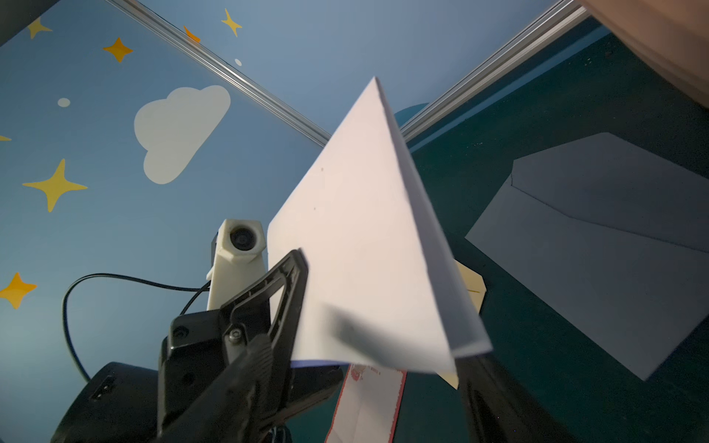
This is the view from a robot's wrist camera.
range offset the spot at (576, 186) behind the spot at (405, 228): 19.2 cm
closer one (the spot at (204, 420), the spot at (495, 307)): the spot at (204, 420)
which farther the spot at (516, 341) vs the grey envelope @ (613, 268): the spot at (516, 341)
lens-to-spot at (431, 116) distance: 55.8 cm
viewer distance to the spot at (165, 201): 60.1 cm
